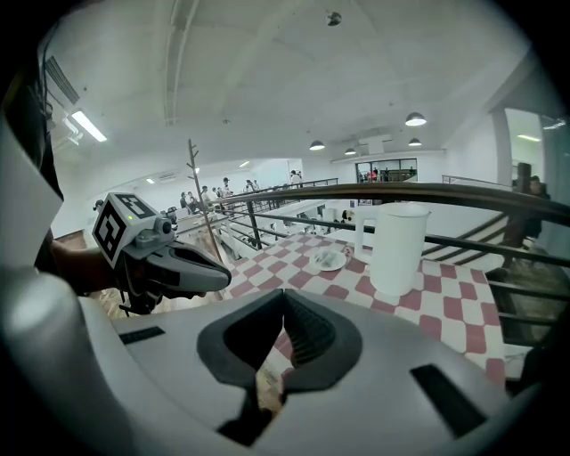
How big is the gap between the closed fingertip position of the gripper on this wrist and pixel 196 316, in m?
0.07

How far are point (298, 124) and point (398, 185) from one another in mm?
4794

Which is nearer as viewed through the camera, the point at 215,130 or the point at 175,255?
the point at 175,255

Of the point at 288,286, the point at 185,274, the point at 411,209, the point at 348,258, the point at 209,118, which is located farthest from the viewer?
the point at 209,118

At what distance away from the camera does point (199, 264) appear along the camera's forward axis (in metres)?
0.15

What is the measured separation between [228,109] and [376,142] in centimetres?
565.5

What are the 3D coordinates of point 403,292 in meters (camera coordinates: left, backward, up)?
(-0.333, -0.288, -0.191)

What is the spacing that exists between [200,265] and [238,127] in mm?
4645

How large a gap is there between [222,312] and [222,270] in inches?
4.30

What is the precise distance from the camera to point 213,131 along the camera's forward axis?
315.6 centimetres

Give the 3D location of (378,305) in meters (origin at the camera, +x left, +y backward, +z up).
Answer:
(-0.249, -0.291, -0.218)

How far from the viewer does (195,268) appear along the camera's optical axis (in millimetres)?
138

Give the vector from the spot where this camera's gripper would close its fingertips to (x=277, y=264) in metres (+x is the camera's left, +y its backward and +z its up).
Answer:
(0.033, -0.477, -0.122)

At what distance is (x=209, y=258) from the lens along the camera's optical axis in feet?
0.58

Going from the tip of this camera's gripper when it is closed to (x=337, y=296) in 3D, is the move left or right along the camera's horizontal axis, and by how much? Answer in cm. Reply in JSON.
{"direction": "right", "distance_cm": 16.2}

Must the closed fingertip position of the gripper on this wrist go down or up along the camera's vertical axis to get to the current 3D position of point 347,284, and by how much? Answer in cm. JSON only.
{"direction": "down", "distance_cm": 14.0}

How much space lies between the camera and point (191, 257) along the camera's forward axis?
0.571ft

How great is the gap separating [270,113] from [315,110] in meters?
1.41

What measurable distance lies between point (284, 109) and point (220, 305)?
4646mm

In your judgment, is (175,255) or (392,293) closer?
(175,255)

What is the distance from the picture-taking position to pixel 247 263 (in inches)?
25.01

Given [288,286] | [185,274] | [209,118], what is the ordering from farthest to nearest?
1. [209,118]
2. [288,286]
3. [185,274]

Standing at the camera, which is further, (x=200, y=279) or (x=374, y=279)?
(x=374, y=279)

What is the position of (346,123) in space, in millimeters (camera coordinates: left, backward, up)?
(-2153, -3924, 3710)

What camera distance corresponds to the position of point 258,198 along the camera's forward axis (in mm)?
1320

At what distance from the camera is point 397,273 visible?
285 millimetres

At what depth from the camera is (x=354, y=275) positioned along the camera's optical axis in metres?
0.43
